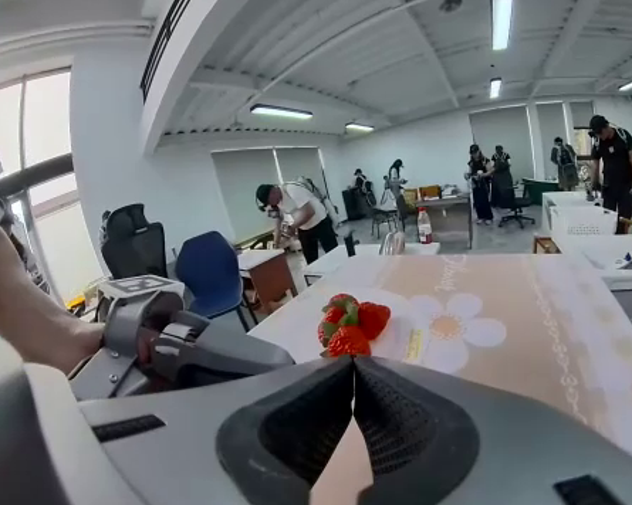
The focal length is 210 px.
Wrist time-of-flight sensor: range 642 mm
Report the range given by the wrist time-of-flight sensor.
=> 642 mm
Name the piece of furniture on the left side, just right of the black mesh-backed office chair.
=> A blue chair
Are the camera and the strawberries located at <347, 324> more than 0.07 m apart?
=> Yes
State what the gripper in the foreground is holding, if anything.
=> The gripper isn't holding anything; its jaw tips are together and empty.
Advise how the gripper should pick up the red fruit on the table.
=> Close the jaws slowly and grip lightly so the soft fruit isn't crushed.
